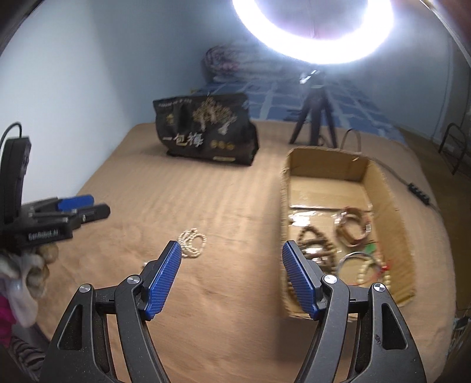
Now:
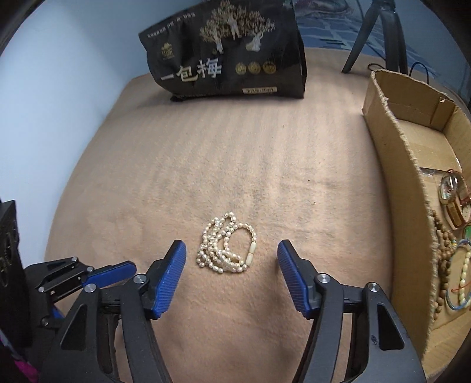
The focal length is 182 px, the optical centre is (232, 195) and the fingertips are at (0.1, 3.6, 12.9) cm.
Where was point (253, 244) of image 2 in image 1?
[203, 243]
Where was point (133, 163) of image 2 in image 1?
[136, 194]
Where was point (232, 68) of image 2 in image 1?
[209, 142]
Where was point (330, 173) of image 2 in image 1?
[251, 212]
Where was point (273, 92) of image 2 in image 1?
[232, 161]
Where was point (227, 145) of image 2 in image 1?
[198, 192]
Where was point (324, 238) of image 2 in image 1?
[242, 244]
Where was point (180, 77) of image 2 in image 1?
[175, 141]
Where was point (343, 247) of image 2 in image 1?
[252, 249]
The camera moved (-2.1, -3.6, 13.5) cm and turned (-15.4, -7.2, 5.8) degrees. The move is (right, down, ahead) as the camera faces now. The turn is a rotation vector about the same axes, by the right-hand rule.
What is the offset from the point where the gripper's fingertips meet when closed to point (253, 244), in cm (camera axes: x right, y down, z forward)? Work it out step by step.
In image 1: (203, 243)
Lens distortion: small
Corrected for the turn = (203, 243) rotated by (15.4, 7.2, -5.8) degrees = (229, 194)
Disparity in y = 194 - 244 = -50 px
Pixels from centre = 194 - 195 = -1 px
Depth = (focal length × move down - pixels from centre × move ahead) / disparity = (182 × (-3.6) - (-1) × 13.5) / (-50) = (-655.2 - (-13.5)) / (-50) = -641.7 / (-50) = 12.8 cm
Right of the camera ≈ 1.5 cm
Down from the camera ≈ 3.6 cm
Offset = (right, down, depth) - fingertips = (1.5, 3.6, 12.8) - (0.1, 3.6, 12.9) = (1.4, 0.0, -0.1) cm
If I closed now, would that point be between the fingertips? yes
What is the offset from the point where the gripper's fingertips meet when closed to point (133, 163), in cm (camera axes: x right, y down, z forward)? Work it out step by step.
In image 1: (136, 194)
Lens distortion: significant, but it mostly cancels in the depth
Corrected for the turn = (136, 194) rotated by (15.4, 7.2, -5.8) degrees = (159, 154)
Disparity in x = 159 - 133 = 26 px
Pixels from centre = 159 - 232 = -73 px
Depth = (focal length × move right - pixels from centre × move ahead) / disparity = (182 × (-2.1) - (-73) × 13.5) / 26 = (-382.2 - (-985.5)) / 26 = 603.3 / 26 = 23.2 cm
Right of the camera ≈ -14.2 cm
Down from the camera ≈ -4.7 cm
Offset = (right, down, depth) - fingertips = (-14.2, -4.7, 23.2) - (0.1, 3.6, 12.9) = (-14.3, -8.3, 10.3) cm
If I closed now, would that point be between the fingertips? no
